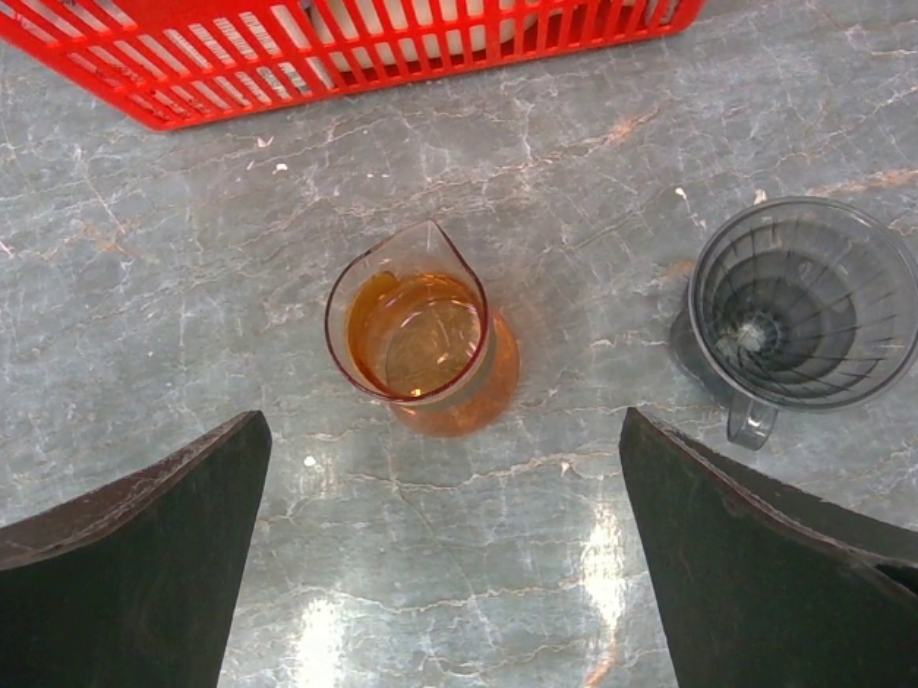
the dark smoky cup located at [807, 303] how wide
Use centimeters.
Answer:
13 centimetres
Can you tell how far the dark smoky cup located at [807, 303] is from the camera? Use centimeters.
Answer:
34 centimetres
